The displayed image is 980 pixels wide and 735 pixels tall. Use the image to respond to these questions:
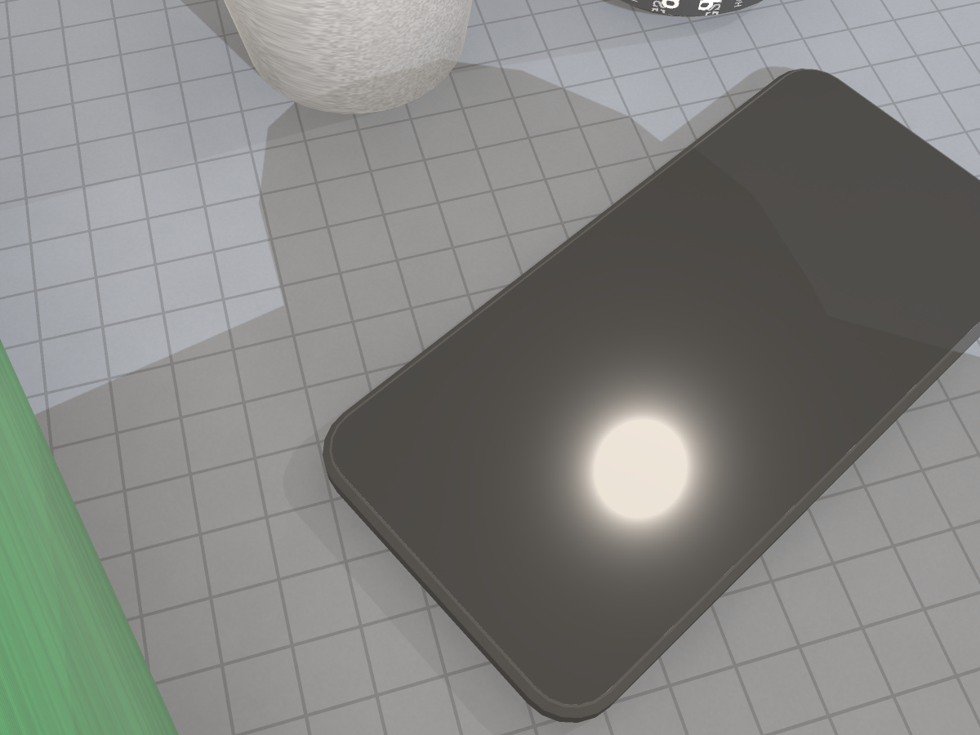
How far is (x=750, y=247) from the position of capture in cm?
23.0

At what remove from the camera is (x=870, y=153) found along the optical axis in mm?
244

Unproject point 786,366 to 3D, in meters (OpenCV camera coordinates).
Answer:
(0.062, 0.000, 0.216)

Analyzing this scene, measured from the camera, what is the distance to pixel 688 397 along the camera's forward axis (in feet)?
0.70

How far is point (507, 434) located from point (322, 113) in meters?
0.10

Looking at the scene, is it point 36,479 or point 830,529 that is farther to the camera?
point 830,529

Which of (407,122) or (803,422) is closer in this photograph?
(803,422)

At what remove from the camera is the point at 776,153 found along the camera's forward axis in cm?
24.3

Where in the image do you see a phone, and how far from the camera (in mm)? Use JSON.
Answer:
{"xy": [669, 388], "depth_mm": 213}

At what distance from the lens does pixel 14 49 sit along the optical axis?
264 millimetres

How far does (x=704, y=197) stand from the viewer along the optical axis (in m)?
0.24

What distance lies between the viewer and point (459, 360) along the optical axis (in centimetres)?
21.5

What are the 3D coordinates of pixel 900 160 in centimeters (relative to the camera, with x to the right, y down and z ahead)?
(9.6, -4.8, 24.3)

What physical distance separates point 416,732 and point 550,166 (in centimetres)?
13.3

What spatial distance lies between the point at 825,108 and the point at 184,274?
156 mm

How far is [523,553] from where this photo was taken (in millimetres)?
196

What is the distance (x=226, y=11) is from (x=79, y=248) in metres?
0.08

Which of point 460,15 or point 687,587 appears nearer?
point 687,587
